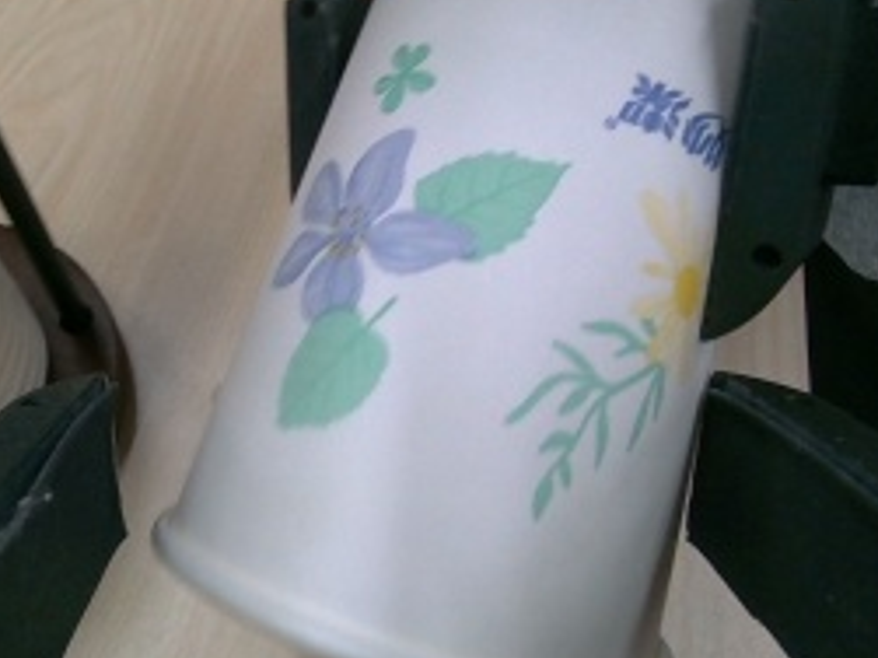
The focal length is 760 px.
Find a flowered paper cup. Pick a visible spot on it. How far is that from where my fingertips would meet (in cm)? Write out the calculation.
Where the fingertips would meet: pixel (394, 418), depth ≈ 11.4 cm
Flowered paper cup: pixel (425, 516), depth ≈ 7.1 cm
Ahead = object depth − fingertip depth = 7.1 − 11.4 = -4.3 cm
Right of the fingertips ≈ -0.1 cm
Down from the fingertips ≈ 0.6 cm
Total distance = √(ahead² + right² + down²) = √((-4.3)² + (-0.1)² + 0.6²) = 4.3 cm
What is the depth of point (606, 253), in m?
0.076
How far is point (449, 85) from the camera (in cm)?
8.1
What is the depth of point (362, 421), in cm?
7.5
